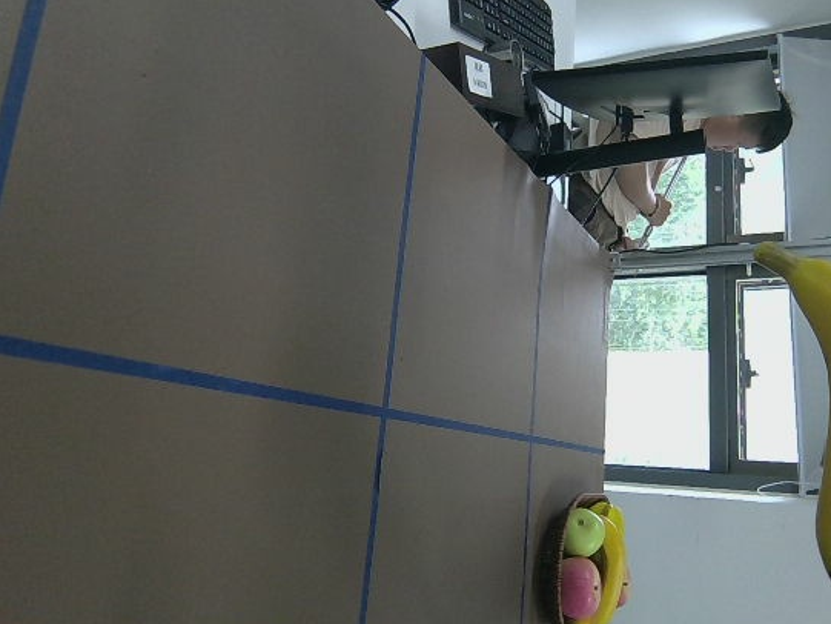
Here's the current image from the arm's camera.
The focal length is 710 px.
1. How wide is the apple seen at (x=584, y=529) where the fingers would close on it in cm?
6.1 centimetres
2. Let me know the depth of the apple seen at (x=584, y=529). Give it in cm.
108.5 centimetres
